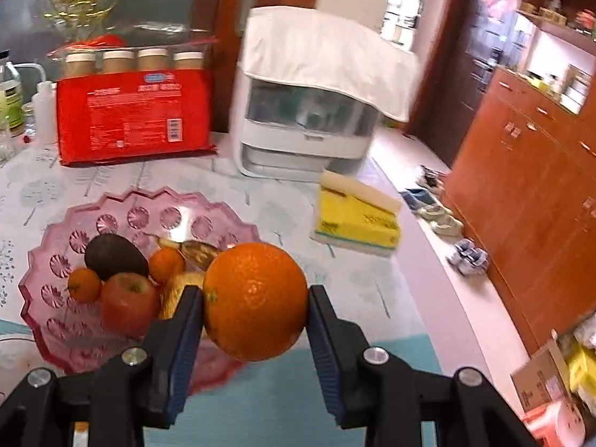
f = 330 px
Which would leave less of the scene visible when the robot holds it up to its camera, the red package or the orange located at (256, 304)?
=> The red package
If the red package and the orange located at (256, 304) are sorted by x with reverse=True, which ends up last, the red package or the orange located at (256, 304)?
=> The red package
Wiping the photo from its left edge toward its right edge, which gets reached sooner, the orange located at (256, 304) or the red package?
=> The red package
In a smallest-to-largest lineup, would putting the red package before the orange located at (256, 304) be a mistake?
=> Yes
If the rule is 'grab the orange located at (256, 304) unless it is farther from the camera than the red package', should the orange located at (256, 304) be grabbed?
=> Yes
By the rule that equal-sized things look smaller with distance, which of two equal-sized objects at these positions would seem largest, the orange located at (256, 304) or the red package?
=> The orange
